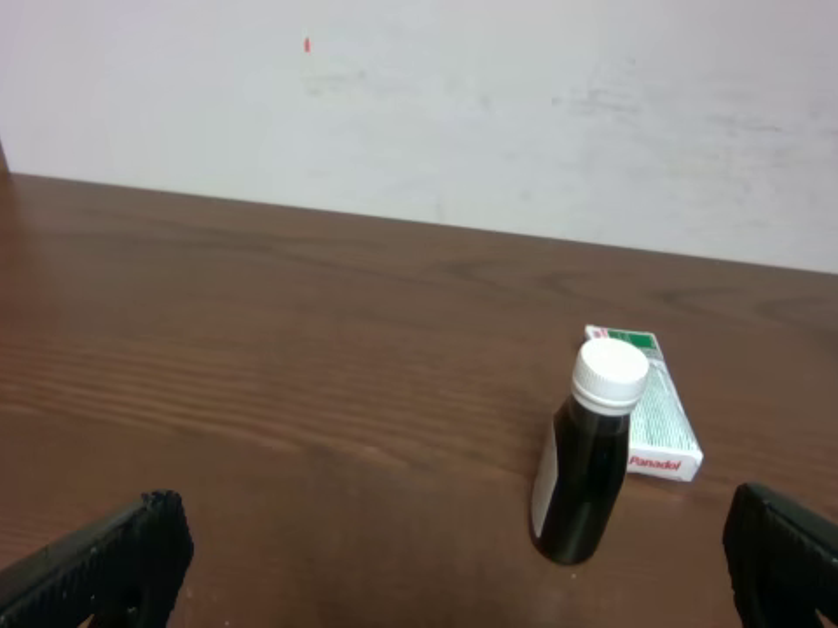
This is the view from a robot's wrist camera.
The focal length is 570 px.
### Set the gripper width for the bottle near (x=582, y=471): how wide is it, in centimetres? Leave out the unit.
3.6

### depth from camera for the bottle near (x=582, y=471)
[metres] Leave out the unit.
0.250

